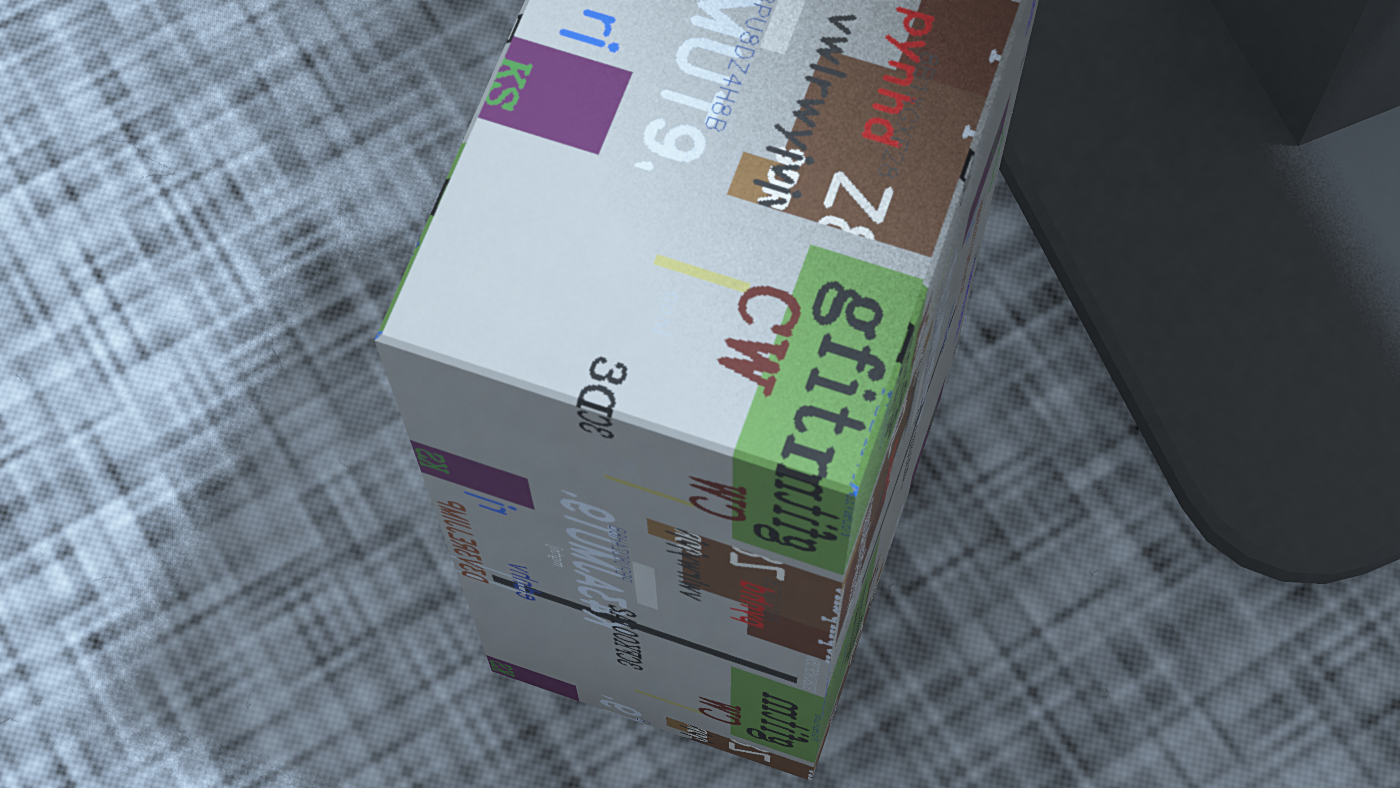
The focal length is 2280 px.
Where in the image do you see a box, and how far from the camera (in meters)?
(699,339), 0.282 meters

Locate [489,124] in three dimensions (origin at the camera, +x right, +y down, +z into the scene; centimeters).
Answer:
(-2.7, -3.5, 29.4)

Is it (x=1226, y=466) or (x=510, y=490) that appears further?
(x=1226, y=466)

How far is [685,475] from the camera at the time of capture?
28.9cm

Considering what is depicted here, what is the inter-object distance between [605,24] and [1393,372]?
0.673 ft

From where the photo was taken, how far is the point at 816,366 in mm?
281

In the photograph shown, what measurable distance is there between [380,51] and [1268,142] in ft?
0.603

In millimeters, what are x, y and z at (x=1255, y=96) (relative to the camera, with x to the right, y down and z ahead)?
(112, -60, 461)

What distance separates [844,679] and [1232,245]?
0.383 feet

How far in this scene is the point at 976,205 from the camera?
342 millimetres

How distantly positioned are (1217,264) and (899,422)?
0.486 feet

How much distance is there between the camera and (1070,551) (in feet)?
1.427

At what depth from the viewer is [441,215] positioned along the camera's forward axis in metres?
0.289

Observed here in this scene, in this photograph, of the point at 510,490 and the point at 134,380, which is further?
the point at 134,380

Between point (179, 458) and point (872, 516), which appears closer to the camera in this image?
point (872, 516)

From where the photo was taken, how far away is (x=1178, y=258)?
0.447 meters

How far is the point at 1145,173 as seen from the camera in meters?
0.454

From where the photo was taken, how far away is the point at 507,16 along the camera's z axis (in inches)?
18.95
